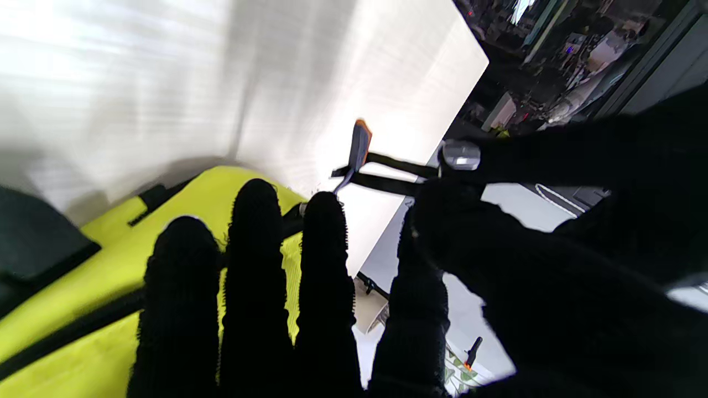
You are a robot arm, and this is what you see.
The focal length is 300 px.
The estimated depth of the yellow cloth seen at (111, 276) from the camera is 12 centimeters.
The camera is separated from the spot at (61, 181) by 12 centimeters.
Measured from the camera, the spot at (203, 80) is 14 centimeters away.
Between the yellow cloth seen at (111, 276) and the spot at (602, 153), the distance is 20 centimeters.
From the look of it, the spot at (224, 100) is 16 centimeters from the camera.
